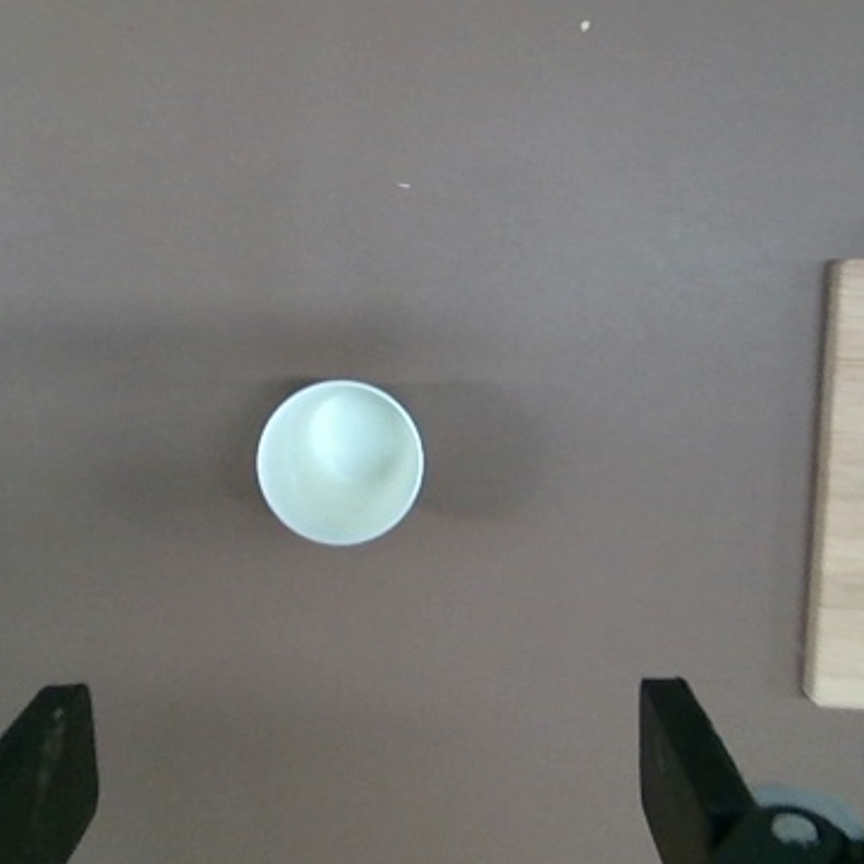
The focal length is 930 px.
Operator: Which direction, left or right, aligns the end effector with the cup?
Robot: Left.
Operator: How far must I push the gripper forward so the fingertips line up with the cup in centimeters? Roughly is fine.
Robot: 31 centimetres.
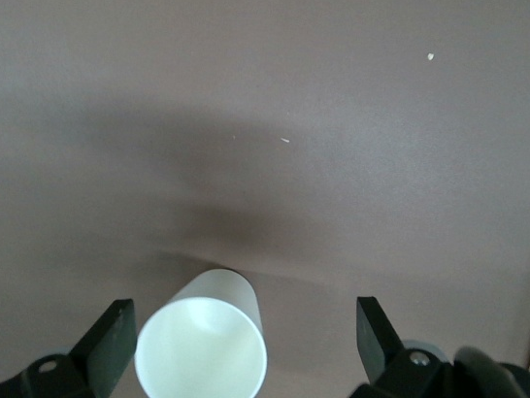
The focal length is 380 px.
Operator: Which direction, left or right, aligns the end effector with the cup?
Robot: Left.
Operator: How far must I push the gripper forward so the fingertips line up with the cup in centimeters? Roughly is fine.
Robot: 11 centimetres.
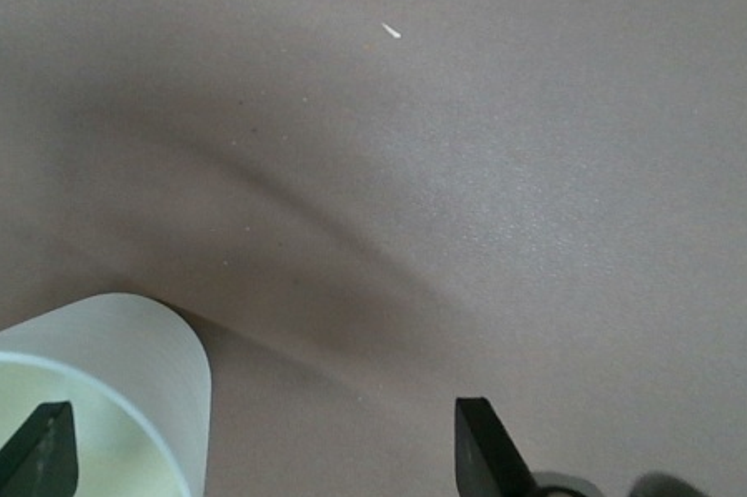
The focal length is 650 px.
Operator: Which direction, left or right, aligns the end effector with the cup?
Robot: Left.
